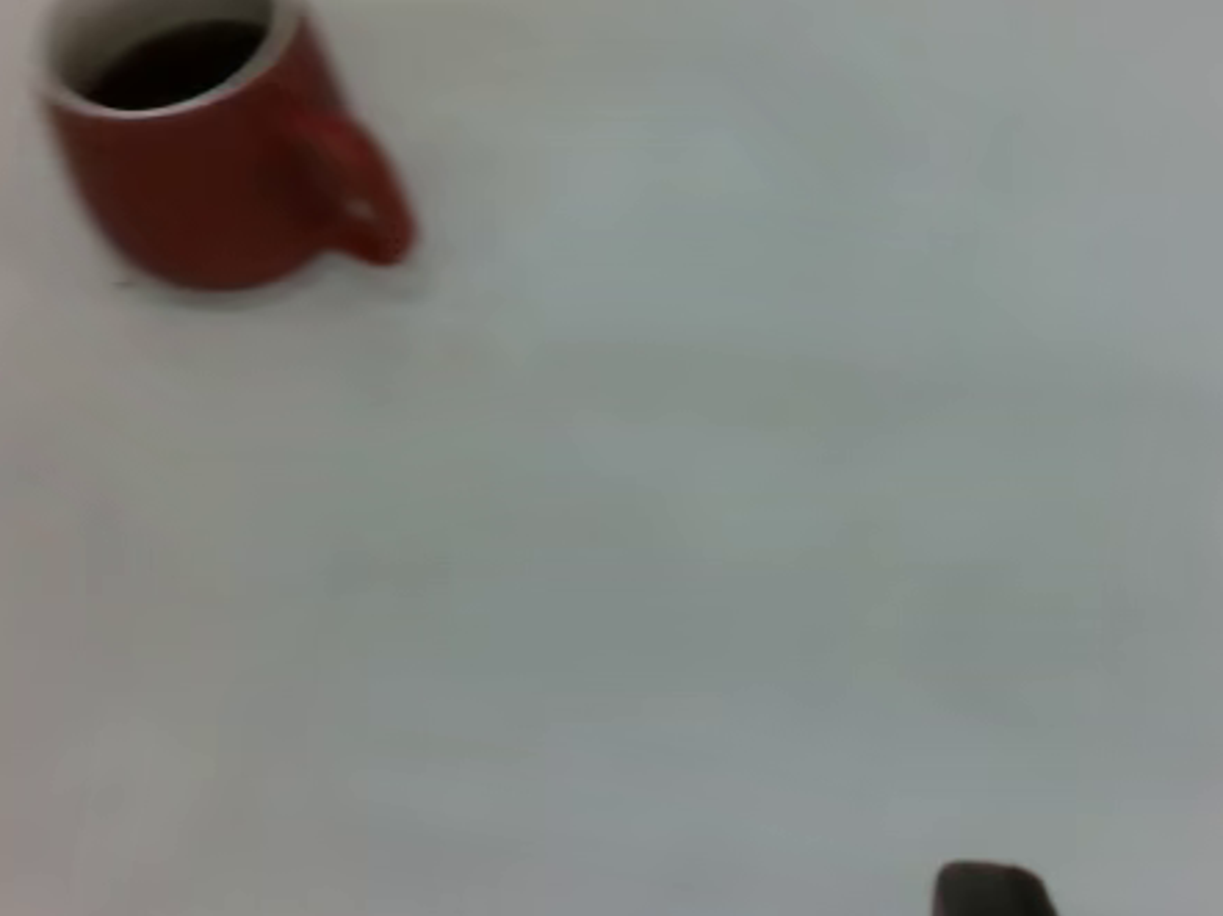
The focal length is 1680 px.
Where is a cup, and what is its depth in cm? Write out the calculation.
Location: (200, 186)
Opposite edges: (80, 204), (329, 64)
Size in pixels = sqrt((329 - 80)^2 + (204 - 64)^2) = 286 px
Physical size: about 9.5 cm
Depth = focal length * physical size / size in pixels = 1680 * 9.5 / 286 = 55.8 cm
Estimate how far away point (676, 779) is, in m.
0.503
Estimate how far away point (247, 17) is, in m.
0.569
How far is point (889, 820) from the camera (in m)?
0.496
